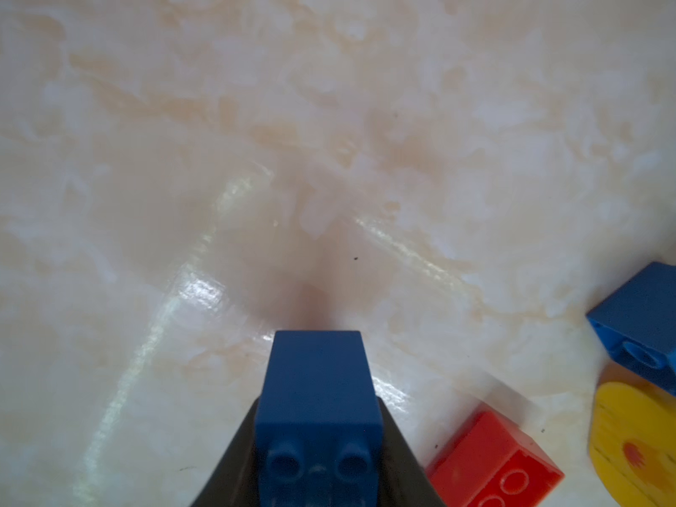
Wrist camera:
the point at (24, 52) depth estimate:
87 mm
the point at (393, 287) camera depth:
127 mm
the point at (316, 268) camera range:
120 mm
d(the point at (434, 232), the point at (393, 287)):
28 mm
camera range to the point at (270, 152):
107 mm
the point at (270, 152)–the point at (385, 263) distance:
63 mm
